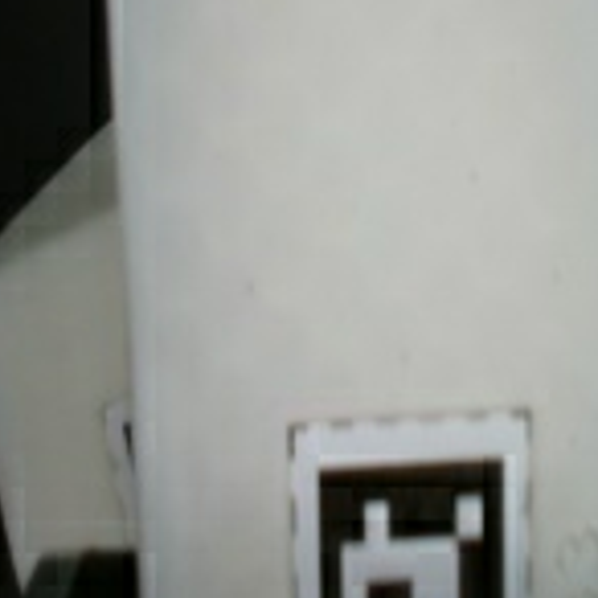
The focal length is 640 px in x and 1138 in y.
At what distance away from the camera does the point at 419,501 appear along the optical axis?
7.3cm

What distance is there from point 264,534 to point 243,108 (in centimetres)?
2.7

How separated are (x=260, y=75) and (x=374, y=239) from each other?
0.016 metres

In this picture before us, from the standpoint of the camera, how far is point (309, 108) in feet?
0.229

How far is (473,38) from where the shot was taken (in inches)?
2.68

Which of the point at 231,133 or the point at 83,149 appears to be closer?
the point at 231,133

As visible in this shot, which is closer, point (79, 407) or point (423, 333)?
point (423, 333)

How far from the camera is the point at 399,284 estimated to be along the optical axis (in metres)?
0.071

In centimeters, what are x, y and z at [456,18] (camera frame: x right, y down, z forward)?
(1.7, -1.7, 6.8)

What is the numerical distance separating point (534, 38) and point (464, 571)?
0.035 m

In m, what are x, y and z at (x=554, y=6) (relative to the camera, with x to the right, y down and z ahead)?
(0.028, -0.018, 0.067)

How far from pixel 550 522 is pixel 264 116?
4.1 centimetres

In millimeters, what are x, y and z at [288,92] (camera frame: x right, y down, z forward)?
(-1, -13, 70)

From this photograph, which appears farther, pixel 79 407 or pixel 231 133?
pixel 79 407

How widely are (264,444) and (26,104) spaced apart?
0.611 feet

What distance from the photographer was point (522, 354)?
2.79 inches

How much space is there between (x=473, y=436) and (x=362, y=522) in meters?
0.014

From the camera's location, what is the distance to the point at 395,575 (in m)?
0.074

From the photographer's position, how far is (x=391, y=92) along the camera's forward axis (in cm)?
6.9

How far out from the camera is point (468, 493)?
73mm

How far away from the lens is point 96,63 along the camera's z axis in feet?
0.755
